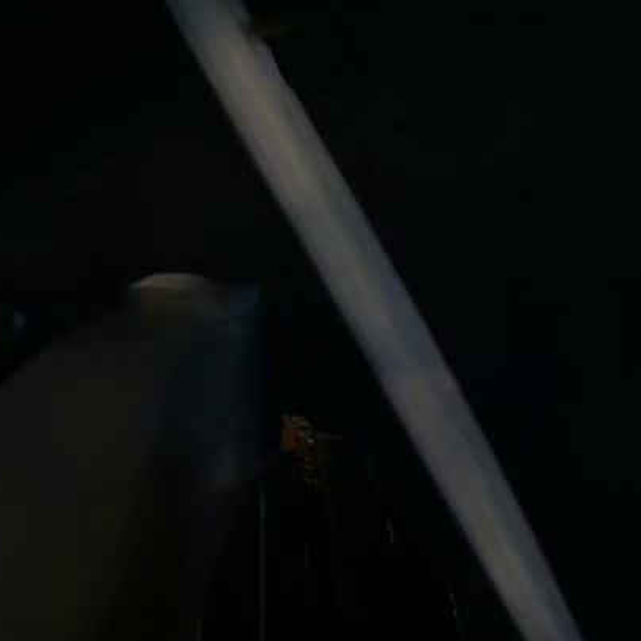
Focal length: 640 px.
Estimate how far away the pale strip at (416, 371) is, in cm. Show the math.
Real span: about 6.6 cm
Edge pixels: (383, 390), (443, 357)
Apparent span = sqrt((443 - 383)^2 + (390 - 357)^2) = 68 px
Distance from the camera = focal length * real span / apparent span = 640 * 6.6 / 68 = 62.1 cm
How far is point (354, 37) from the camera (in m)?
0.574
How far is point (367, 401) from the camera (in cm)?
63.8
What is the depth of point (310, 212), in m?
0.607
